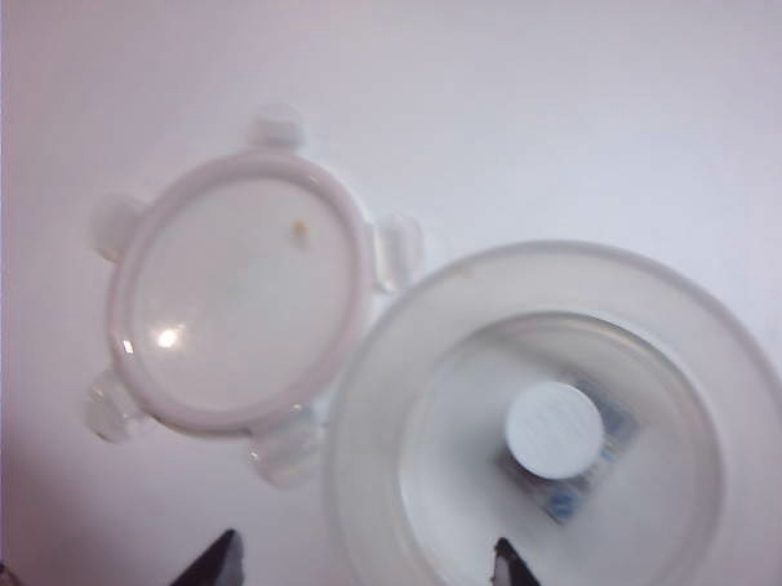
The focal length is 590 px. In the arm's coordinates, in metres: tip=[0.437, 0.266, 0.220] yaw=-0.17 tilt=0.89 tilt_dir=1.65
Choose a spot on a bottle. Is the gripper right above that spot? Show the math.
Bottle: pixel (558, 440)
Where the gripper would land: (520, 512)
Gap right in the image ≈ 0.023 m
Gap up in the image ≈ 0.025 m
Image right, in the arm's axes = (cos(yaw), sin(yaw)) = (cos(-0.17), sin(-0.17)) = (0.986, -0.169)
Image up, in the arm's axes = (-sin(yaw), cos(yaw)) = (0.169, 0.986)
Move = gap right · image right + gap up · image up = 0.023 · (0.986, -0.169) + 0.025 · (0.169, 0.986) = (0.027, 0.021) m
Target = tip + move = (0.437, 0.266) + (0.027, 0.021) = (0.464, 0.287) m
Length of the move = √(0.027² + 0.021²) = 0.034 m
Lined up (within 0.02 m)? 0.034 ≥ 0.02, so no
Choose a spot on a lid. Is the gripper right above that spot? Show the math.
Lid: pixel (239, 303)
Where the gripper would land: (520, 512)
Gap right in the image ≈ -0.149 m
Gap up in the image ≈ 0.104 m
Image right, in the arm's axes = (cos(yaw), sin(yaw)) = (cos(-0.17), sin(-0.17)) = (0.986, -0.169)
Image up, in the arm's axes = (-sin(yaw), cos(yaw)) = (0.169, 0.986)
Move = gap right · image right + gap up · image up = -0.149 · (0.986, -0.169) + 0.104 · (0.169, 0.986) = (-0.129, 0.128) m
Target = tip + move = (0.437, 0.266) + (-0.129, 0.128) = (0.308, 0.394) m
Length of the move = √((-0.129)² + 0.128²) = 0.182 m
Lined up (within 0.02 m)? 0.182 ≥ 0.02, so no
